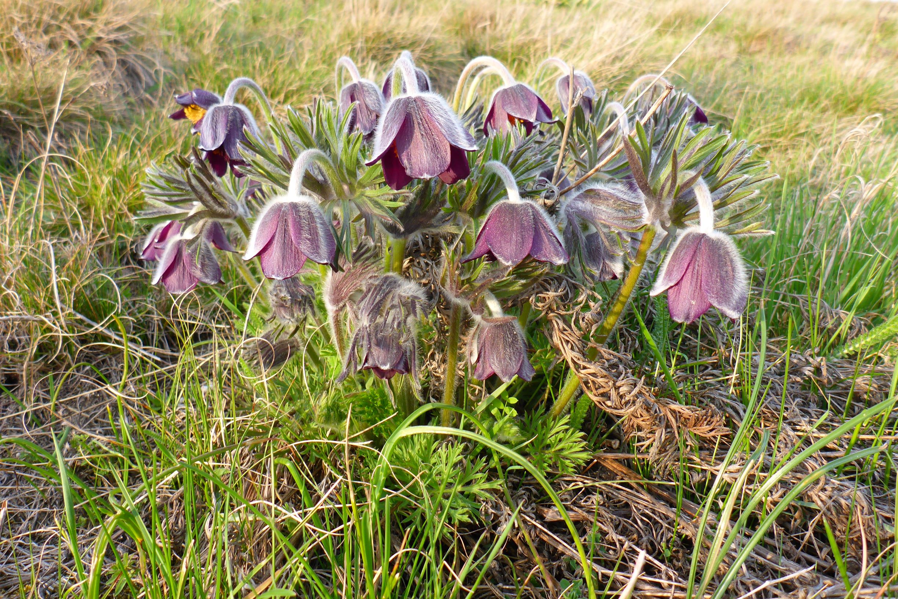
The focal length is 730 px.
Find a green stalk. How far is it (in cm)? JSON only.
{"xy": [608, 319], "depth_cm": 26.6}
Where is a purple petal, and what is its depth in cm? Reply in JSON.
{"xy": [723, 274], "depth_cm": 21.9}
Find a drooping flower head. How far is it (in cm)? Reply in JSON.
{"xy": [703, 269], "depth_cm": 22.1}
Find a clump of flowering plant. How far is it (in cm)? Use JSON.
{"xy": [453, 214], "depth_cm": 26.1}
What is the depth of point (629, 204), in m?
0.244
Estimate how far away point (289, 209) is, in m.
0.226
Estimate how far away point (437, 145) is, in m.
0.226
